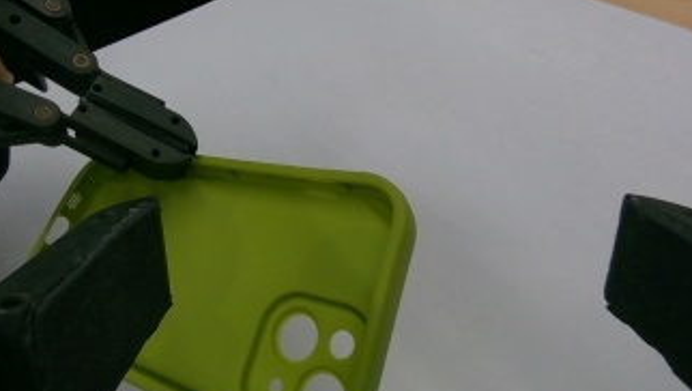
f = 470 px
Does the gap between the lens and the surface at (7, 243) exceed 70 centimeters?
no
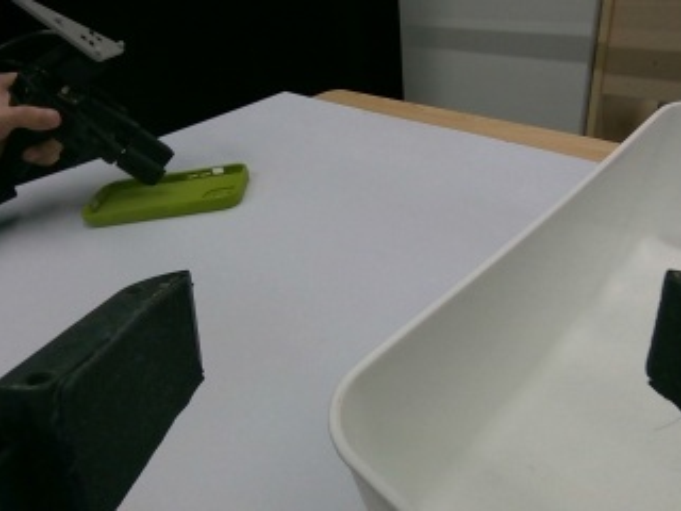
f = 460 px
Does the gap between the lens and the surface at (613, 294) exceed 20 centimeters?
yes
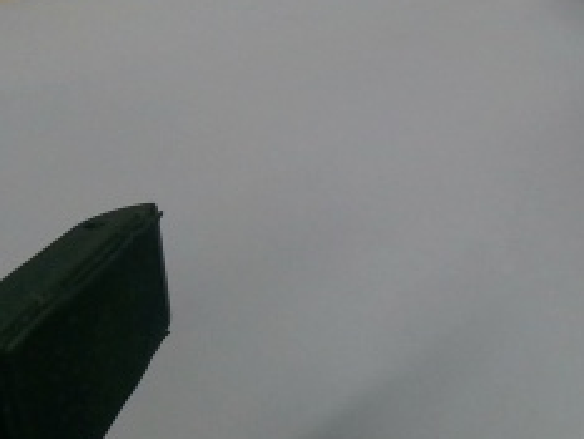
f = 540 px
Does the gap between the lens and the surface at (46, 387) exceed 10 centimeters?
no
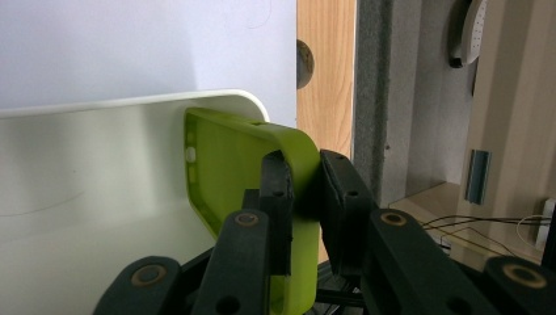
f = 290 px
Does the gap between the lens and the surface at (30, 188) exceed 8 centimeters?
yes
